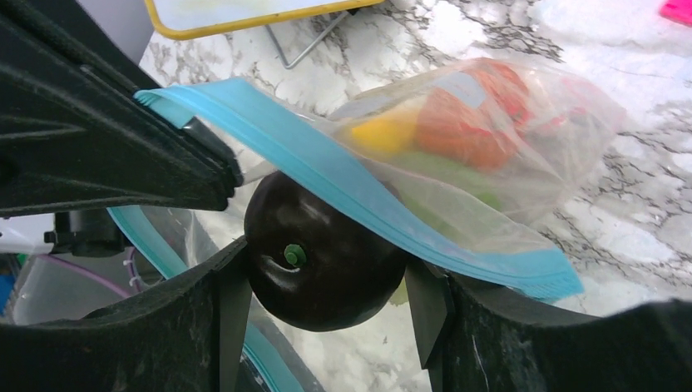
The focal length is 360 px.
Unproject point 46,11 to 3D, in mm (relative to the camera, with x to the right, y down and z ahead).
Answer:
(-67, -41, 80)

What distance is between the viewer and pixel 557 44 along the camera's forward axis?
0.283 m

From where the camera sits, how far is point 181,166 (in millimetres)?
86

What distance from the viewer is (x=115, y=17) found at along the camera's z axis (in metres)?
0.569

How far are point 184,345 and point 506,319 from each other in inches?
2.65

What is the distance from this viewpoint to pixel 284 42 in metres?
0.433

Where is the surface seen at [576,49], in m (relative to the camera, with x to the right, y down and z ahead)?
(0.179, -0.114, 0.276)

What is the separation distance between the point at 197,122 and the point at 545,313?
88 millimetres

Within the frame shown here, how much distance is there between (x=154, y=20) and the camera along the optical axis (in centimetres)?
27.8

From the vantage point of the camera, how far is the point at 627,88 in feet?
0.848

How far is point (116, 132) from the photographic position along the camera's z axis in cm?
8.1

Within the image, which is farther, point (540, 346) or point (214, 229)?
point (214, 229)

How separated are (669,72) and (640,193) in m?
0.085

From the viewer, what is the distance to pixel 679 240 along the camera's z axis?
238 millimetres

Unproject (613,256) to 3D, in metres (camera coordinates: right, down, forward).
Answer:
(0.193, 0.044, 0.256)

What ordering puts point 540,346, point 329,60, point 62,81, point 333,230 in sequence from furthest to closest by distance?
point 329,60 → point 333,230 → point 62,81 → point 540,346

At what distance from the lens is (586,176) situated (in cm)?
26.7

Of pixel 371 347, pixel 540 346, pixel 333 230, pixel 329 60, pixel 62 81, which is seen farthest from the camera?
pixel 329 60

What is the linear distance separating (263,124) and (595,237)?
27.7cm

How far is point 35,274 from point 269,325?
0.651m

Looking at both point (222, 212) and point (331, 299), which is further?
point (222, 212)

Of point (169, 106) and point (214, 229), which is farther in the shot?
point (214, 229)

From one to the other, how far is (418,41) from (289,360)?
360 millimetres
